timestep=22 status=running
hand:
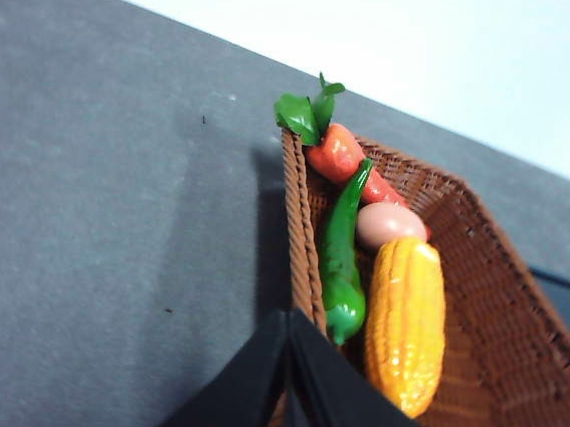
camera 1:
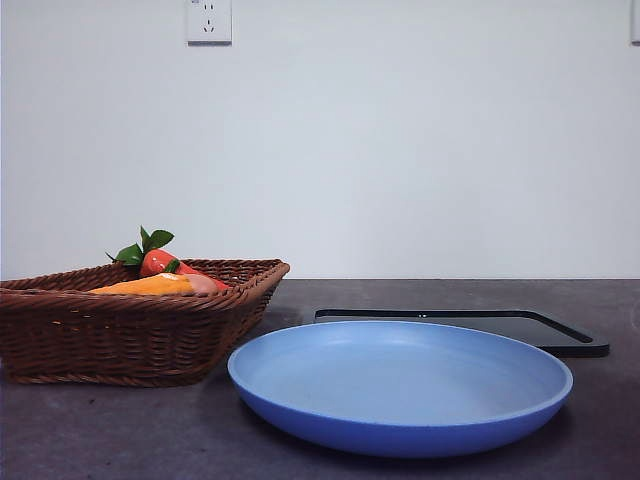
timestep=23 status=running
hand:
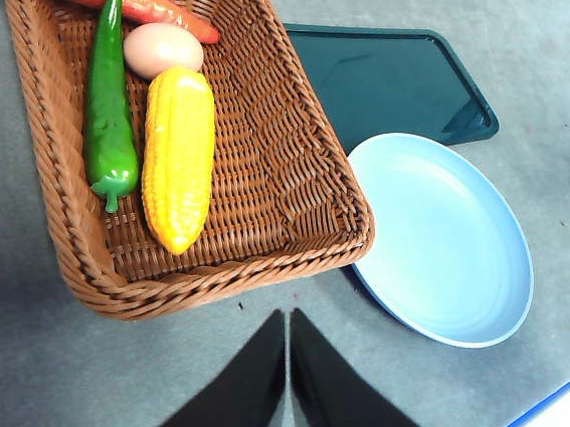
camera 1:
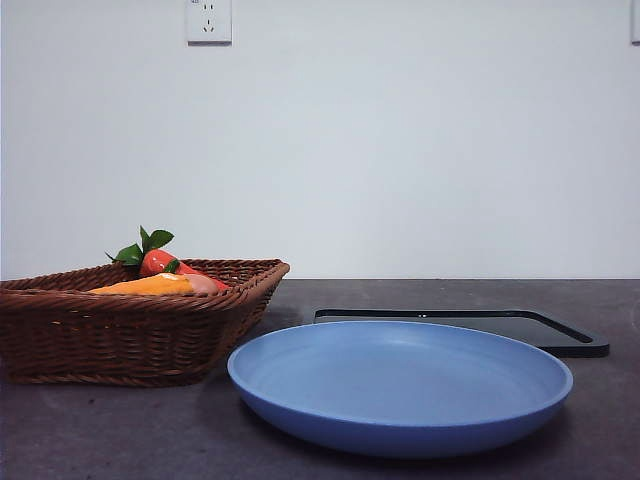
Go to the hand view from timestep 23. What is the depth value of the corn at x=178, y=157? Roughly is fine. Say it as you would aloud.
eleven inches
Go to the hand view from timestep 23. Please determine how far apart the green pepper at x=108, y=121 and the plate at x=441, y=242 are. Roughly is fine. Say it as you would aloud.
twelve inches
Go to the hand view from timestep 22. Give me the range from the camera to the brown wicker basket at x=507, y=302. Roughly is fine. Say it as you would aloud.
thirteen inches
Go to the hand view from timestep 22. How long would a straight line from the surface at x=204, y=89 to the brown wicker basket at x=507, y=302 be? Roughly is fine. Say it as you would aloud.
fifteen inches
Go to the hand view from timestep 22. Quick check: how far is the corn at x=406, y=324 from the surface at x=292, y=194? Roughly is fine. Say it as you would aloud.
four inches
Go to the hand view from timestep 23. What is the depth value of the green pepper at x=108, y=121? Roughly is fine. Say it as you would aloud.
twelve inches
